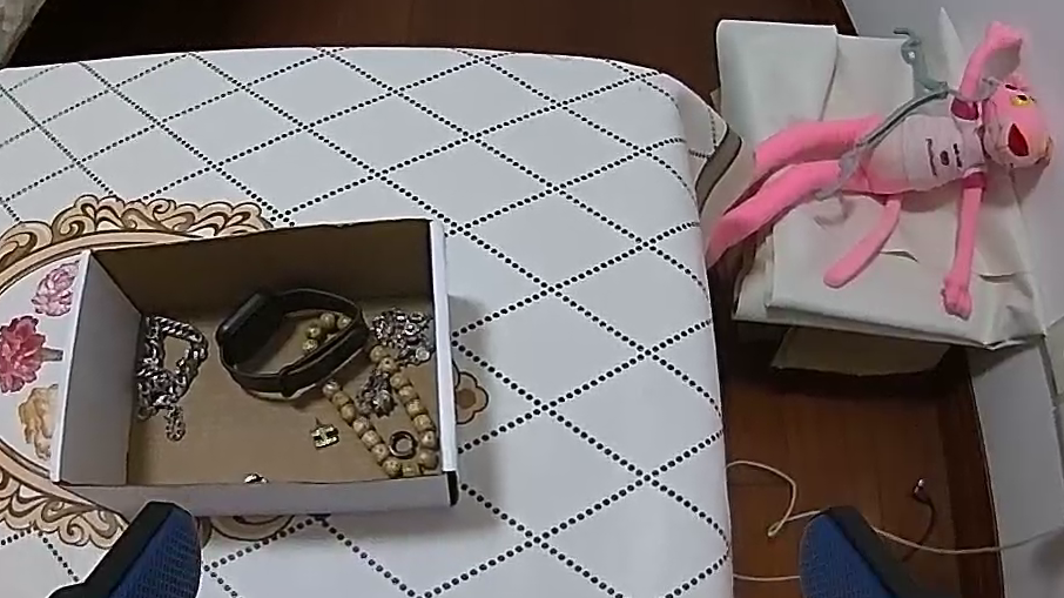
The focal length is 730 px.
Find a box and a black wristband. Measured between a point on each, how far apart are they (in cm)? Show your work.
Box: pixel (246, 456), depth: about 34.0 cm
Black wristband: pixel (253, 323), depth: about 34.4 cm
Gap across the image: about 6.6 cm
Depth gap = 34.4 - 34.0 = 0.4 cm
Straight-line distance = sqrt(gap across the image^2 + depth gap^2) = sqrt(6.6^2 + 0.4^2) = 6.6 cm
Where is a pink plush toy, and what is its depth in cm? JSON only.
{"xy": [989, 127], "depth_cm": 59.5}
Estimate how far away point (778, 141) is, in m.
0.727
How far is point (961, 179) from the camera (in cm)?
66.6
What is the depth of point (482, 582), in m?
0.319
